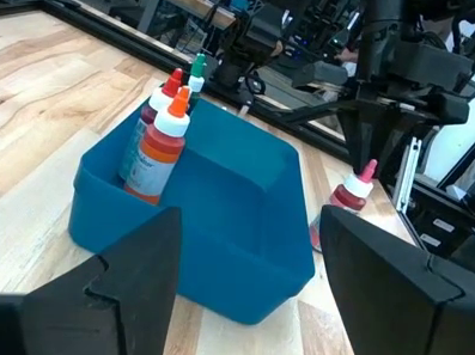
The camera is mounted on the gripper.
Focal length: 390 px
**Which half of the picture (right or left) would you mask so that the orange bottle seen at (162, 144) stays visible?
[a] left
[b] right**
b

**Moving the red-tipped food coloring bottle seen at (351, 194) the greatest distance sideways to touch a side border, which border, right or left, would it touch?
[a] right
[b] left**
b

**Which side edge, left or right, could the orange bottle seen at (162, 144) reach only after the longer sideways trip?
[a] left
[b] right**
b

